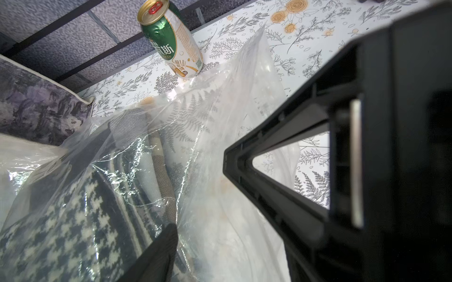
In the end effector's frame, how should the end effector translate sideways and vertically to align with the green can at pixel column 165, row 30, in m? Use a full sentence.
Aligning the claw with the green can at pixel column 165, row 30 in gripper coordinates takes 0.091 meters left and 0.117 meters up.

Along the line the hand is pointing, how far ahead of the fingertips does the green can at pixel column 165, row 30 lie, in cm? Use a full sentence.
Along where the gripper points, the separation between its tips and the green can at pixel column 165, row 30 is 21.3 centimeters.

